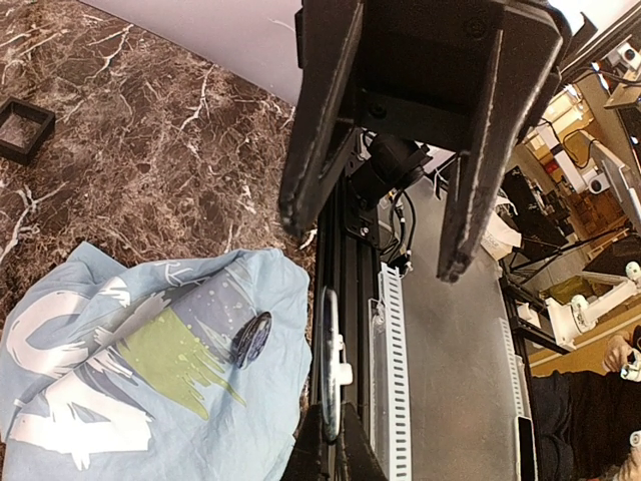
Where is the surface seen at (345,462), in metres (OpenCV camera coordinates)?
(0.007, 0.048, 0.063)

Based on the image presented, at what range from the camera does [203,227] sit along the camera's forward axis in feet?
1.207

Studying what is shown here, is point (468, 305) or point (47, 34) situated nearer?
point (47, 34)

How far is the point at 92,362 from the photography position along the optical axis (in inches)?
6.99

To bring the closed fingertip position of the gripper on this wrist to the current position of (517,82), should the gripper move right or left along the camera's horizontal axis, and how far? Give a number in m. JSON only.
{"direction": "right", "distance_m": 0.050}

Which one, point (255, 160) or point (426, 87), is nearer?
point (426, 87)

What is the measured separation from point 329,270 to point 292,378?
0.193 metres

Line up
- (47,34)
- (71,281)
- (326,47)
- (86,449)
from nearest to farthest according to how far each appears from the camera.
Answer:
(326,47), (86,449), (71,281), (47,34)

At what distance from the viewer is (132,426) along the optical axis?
0.602 feet

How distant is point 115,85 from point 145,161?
0.142 m

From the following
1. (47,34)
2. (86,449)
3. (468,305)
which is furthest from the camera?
(468,305)

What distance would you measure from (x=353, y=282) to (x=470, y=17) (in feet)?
1.303

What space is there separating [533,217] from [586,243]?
1.482 meters

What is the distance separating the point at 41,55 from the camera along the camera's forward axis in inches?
12.75

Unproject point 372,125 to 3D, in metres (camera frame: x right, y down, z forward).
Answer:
(0.024, -0.047, 0.138)

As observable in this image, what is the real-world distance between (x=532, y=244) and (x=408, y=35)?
3.979 metres

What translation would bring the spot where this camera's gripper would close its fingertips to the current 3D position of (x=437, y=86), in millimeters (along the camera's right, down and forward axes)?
(43, -110, 22)

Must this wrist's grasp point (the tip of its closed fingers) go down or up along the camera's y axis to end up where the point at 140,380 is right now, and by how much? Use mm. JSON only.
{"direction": "down", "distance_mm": 35}

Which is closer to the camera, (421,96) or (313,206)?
(313,206)

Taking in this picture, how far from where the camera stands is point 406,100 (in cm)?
12.2

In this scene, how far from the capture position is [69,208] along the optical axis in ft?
0.916

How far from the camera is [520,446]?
0.492m

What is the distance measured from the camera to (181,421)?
0.200 metres

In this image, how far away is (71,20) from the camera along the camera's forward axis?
0.383 m

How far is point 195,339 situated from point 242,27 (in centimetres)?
54.5

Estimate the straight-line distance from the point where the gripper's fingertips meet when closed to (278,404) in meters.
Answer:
0.185

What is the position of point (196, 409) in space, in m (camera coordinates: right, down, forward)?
(-0.080, 0.116, 0.205)
